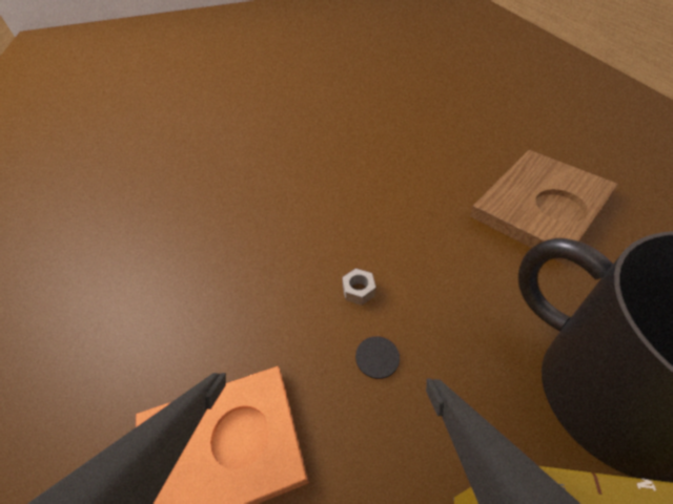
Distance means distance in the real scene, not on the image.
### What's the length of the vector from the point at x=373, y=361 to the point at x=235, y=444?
Approximately 82 millimeters

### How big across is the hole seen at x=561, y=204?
Approximately 35 millimeters

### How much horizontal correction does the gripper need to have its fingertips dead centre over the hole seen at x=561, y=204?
Approximately 227 millimeters

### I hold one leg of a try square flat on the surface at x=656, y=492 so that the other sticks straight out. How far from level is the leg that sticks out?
Approximately 90 degrees

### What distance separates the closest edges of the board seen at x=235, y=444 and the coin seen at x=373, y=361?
Approximately 42 millimeters

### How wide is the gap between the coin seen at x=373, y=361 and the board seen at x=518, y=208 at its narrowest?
Approximately 124 millimeters

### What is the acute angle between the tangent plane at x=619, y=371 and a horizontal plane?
Approximately 88 degrees

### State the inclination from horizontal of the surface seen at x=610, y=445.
Approximately 87 degrees

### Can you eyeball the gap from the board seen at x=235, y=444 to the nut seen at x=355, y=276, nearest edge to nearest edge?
Approximately 60 millimeters

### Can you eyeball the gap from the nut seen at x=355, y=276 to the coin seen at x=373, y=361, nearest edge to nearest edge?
Approximately 23 millimeters

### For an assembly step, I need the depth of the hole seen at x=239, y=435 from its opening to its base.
Approximately 4 millimeters

